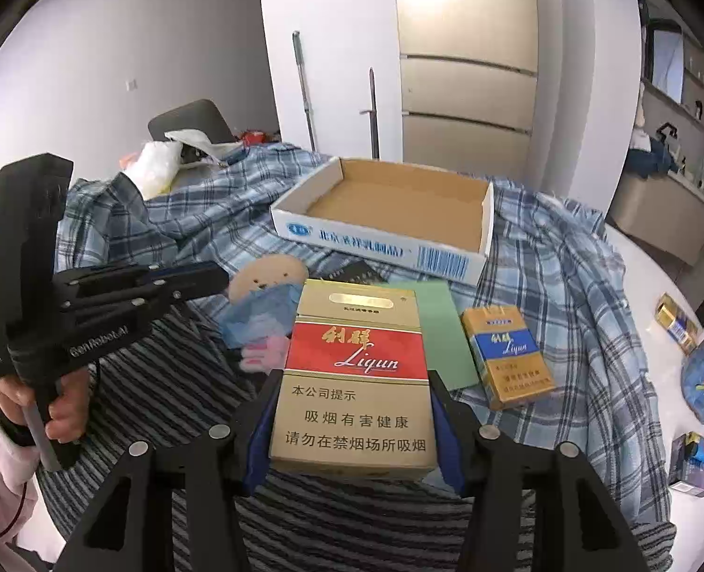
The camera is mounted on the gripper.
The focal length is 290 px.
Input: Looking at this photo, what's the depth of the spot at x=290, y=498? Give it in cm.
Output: 12.8 centimetres.
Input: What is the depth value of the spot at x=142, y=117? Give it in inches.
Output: 65.5 inches.
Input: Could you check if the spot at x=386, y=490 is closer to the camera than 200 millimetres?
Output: Yes.
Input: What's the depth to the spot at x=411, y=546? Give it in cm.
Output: 9.8 centimetres.
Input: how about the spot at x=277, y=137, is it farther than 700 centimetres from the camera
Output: No.
